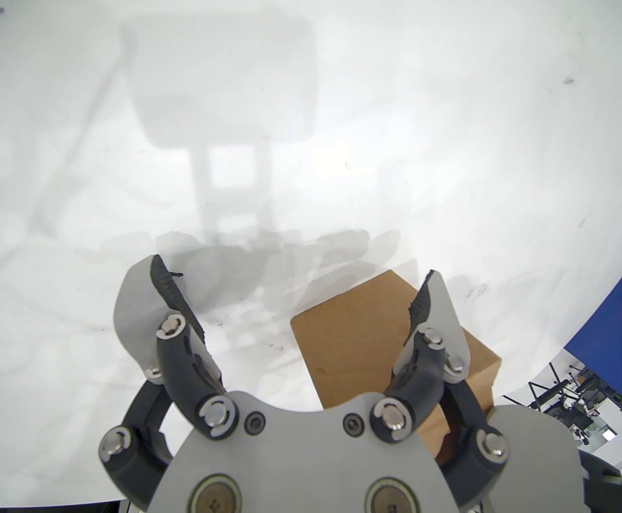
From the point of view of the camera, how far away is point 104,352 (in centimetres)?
12.9

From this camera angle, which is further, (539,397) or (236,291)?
(539,397)

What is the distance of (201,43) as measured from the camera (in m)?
0.077

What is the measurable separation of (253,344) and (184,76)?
0.487ft

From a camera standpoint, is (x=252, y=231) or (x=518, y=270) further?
(x=518, y=270)

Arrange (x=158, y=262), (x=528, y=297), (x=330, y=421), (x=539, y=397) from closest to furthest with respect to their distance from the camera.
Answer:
(x=330, y=421), (x=158, y=262), (x=528, y=297), (x=539, y=397)

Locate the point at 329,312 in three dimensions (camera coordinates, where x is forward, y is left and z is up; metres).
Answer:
(0.152, -0.018, -0.033)

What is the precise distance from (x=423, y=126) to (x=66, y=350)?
0.228m

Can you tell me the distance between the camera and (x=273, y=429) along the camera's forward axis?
0.055m

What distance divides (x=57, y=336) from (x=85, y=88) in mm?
122

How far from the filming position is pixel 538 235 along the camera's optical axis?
0.196m

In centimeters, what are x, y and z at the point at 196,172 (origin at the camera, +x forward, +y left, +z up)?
(9.7, 4.5, 3.8)

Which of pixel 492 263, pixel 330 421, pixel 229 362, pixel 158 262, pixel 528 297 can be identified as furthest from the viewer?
pixel 528 297

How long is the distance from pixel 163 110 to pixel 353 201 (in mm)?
94

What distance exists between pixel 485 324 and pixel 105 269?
0.339m

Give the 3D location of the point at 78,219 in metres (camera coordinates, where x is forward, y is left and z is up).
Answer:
(0.093, 0.094, 0.018)

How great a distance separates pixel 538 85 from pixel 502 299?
0.639 feet

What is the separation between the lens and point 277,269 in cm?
13.5

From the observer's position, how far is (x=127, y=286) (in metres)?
0.090

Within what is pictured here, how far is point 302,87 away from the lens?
92mm

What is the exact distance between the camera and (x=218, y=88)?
0.278 feet

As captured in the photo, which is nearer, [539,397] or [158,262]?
[158,262]

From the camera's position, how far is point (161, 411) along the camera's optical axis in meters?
0.077
